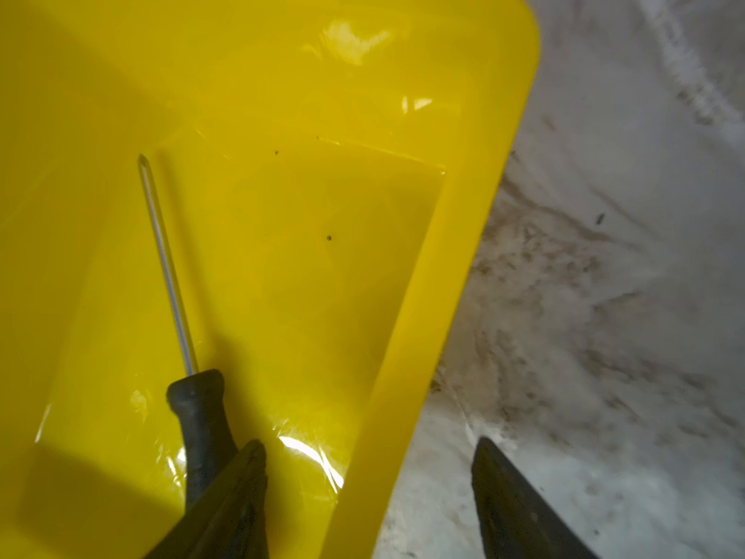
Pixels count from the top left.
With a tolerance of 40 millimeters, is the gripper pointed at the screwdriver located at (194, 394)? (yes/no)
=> no
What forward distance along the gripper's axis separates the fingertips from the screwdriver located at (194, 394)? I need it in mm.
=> 30
